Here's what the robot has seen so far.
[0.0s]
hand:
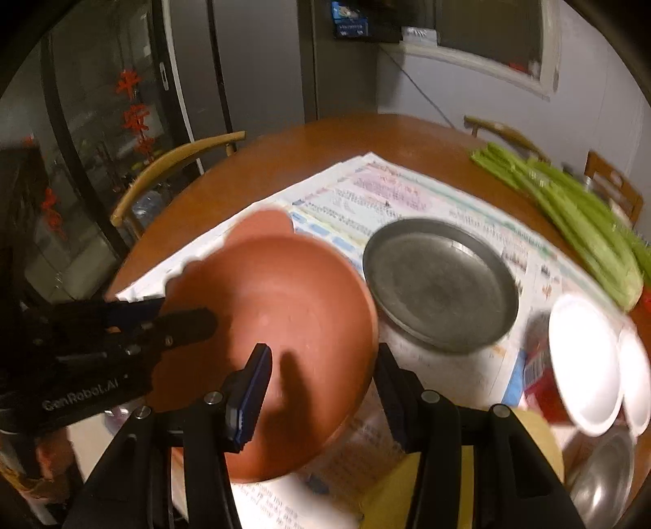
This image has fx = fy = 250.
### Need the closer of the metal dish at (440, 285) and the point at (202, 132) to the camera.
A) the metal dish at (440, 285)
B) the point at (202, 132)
A

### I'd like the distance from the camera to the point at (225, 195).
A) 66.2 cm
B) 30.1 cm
B

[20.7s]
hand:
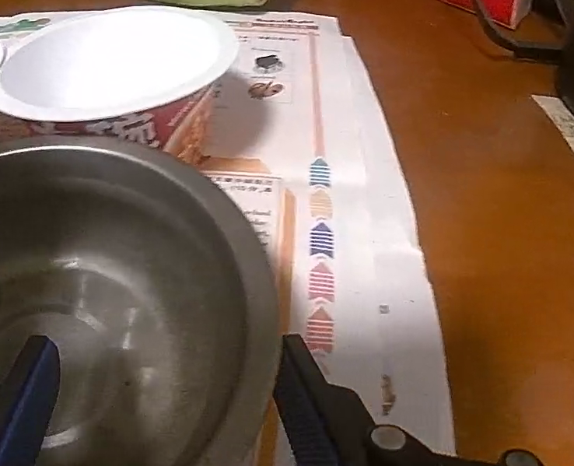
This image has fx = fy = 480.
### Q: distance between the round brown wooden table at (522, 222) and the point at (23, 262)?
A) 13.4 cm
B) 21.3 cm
B

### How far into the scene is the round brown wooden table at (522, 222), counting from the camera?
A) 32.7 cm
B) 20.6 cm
B

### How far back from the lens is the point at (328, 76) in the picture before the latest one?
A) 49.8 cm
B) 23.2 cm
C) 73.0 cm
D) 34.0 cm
C

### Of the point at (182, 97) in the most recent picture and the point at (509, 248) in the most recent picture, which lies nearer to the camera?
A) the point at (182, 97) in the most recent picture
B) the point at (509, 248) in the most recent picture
A

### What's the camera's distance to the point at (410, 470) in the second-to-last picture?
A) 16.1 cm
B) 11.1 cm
B

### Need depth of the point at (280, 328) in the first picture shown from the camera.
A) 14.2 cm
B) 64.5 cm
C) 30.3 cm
A

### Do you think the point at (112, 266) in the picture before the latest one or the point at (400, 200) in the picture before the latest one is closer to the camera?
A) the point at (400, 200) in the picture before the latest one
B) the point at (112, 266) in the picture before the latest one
A

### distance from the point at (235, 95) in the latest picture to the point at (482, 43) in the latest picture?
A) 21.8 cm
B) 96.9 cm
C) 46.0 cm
A

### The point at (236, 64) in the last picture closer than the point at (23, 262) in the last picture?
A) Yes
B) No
B

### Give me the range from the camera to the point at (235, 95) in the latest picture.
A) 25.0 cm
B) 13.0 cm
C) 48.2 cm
A

